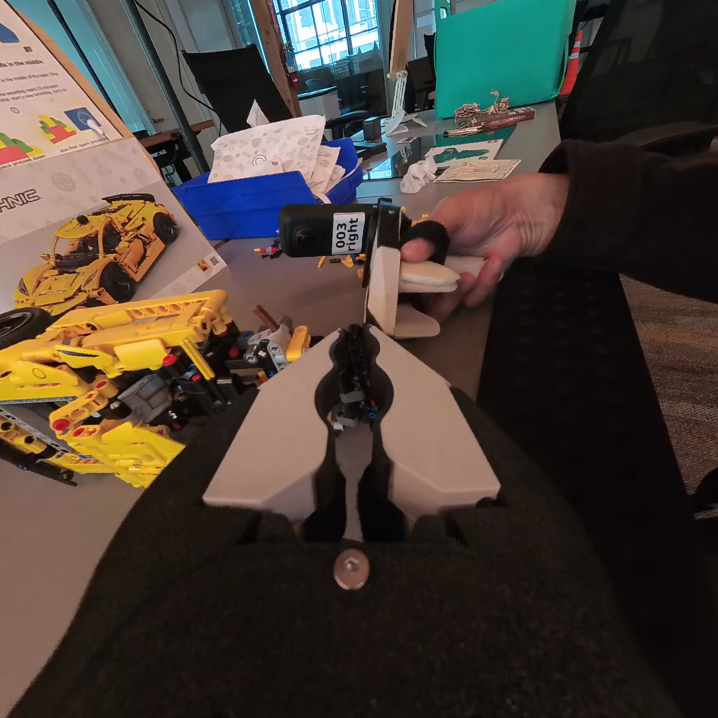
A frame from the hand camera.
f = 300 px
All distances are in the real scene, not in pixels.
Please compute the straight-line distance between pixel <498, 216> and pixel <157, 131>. Roughly 510.4 centimetres
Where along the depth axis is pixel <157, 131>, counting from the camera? Roughly 370.7 centimetres
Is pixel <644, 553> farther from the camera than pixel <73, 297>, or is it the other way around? Pixel <73, 297>
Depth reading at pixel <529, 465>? Roughly 7.2 centimetres
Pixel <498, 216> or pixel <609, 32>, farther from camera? Pixel <609, 32>
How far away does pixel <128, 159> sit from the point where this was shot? Roughly 39.6 centimetres
